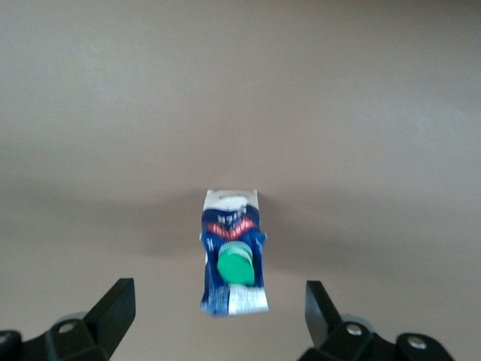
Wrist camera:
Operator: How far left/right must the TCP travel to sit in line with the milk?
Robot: Probably 0.4 cm to the right.
